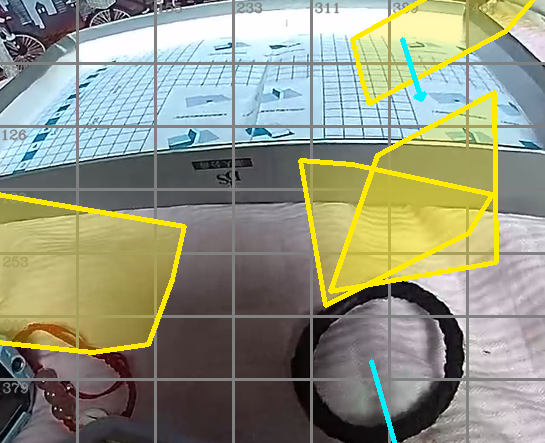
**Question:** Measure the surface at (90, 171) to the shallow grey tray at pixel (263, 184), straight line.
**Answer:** I'd say 7.3 centimeters.

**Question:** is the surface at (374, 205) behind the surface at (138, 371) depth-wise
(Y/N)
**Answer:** Y.

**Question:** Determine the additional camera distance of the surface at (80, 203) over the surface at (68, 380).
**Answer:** My estimate is 5.8 centimeters.

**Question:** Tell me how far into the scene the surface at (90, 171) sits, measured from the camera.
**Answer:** Somewhere near 19.8 centimeters.

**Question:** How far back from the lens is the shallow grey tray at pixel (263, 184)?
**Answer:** Its depth is about 19.6 centimeters.

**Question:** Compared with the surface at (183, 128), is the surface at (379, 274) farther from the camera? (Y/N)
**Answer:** N.

